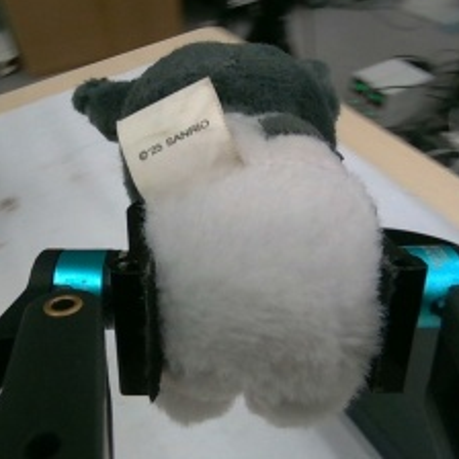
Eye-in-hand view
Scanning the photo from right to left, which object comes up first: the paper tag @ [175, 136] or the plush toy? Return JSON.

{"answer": "the plush toy"}

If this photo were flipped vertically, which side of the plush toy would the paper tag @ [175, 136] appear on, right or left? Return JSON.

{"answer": "left"}

